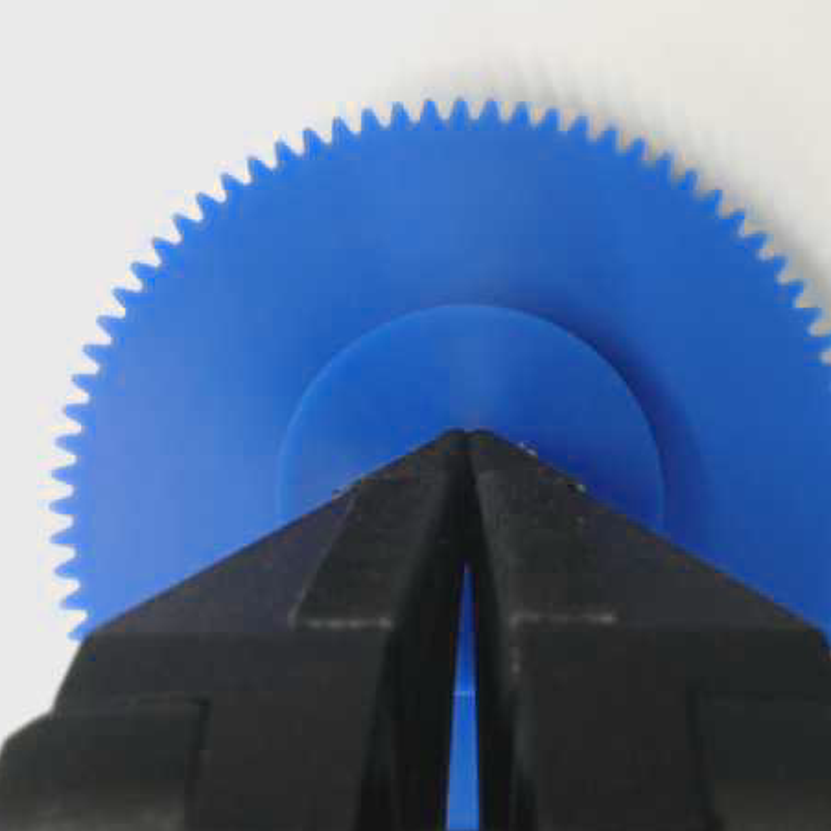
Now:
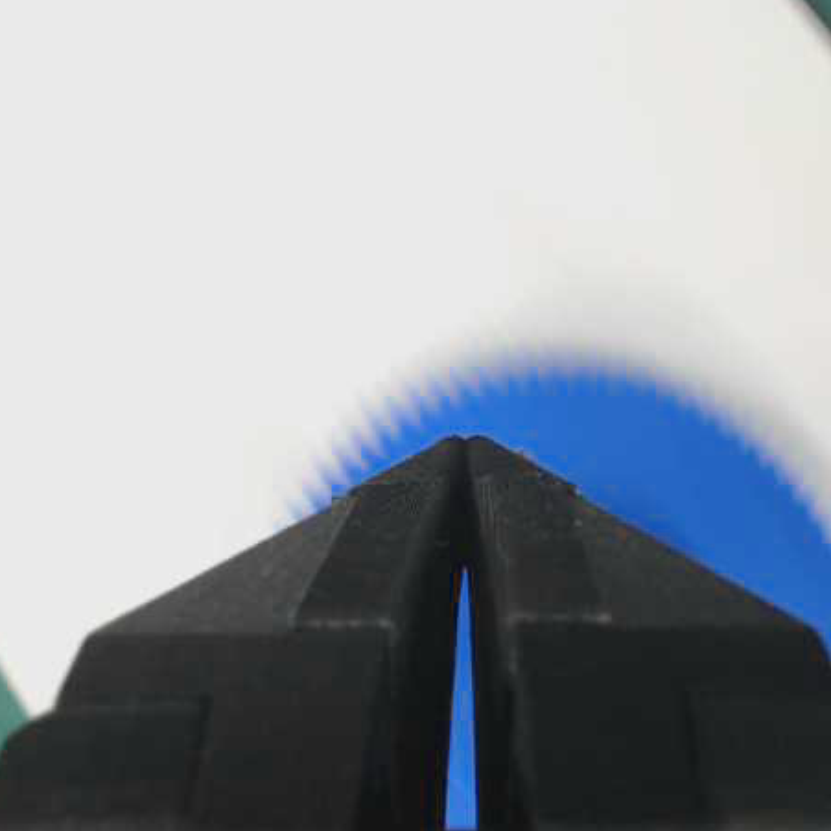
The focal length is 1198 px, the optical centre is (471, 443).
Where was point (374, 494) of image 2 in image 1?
on the gripper
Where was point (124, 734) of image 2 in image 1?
on the gripper
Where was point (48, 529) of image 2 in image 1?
out of view
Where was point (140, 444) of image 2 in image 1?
out of view
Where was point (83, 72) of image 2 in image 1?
out of view
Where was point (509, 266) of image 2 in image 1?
out of view
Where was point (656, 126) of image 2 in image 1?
out of view
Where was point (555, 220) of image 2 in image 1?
out of view
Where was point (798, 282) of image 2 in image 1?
out of view
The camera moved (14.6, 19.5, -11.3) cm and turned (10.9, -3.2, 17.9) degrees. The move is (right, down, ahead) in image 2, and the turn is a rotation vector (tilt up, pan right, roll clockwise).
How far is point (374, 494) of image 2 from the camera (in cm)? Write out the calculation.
Same point in image 1: it moves with the camera, so can't triangulate
Estimated depth ≈ 12.7 cm
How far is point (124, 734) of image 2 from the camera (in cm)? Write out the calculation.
Same point in image 1: it moves with the camera, so can't triangulate
Estimated depth ≈ 7.0 cm
